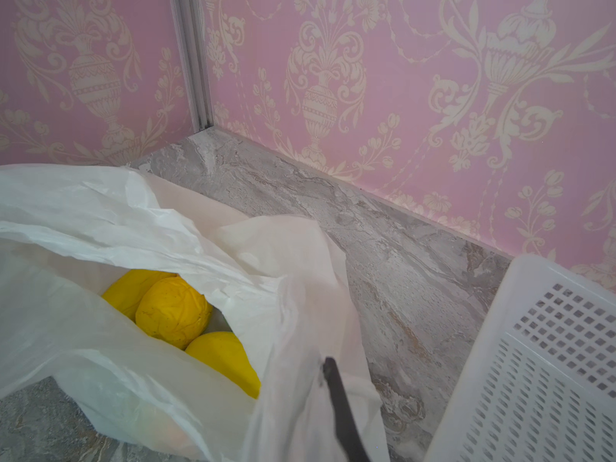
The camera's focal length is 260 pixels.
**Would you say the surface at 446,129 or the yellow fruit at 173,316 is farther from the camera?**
The surface at 446,129.

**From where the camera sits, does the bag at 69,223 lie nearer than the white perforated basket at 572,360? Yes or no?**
Yes

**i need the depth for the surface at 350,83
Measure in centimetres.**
Its depth is about 46.3 centimetres.

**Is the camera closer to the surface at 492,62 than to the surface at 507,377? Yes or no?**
No

